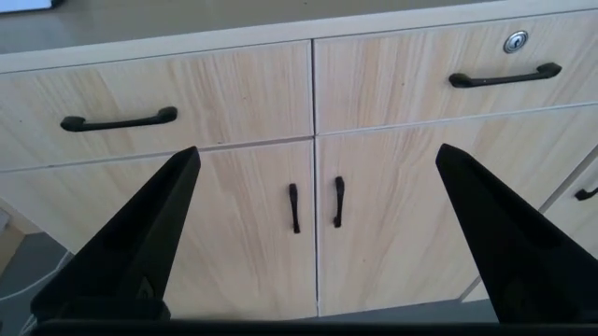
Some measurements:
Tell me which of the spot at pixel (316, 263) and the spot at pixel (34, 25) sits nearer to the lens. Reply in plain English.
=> The spot at pixel (34, 25), I think.
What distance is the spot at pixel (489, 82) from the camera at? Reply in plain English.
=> I'd estimate 37.6 centimetres.
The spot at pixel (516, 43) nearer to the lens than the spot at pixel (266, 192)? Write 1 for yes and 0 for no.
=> 1
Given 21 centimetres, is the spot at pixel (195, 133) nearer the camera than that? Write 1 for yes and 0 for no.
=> 0
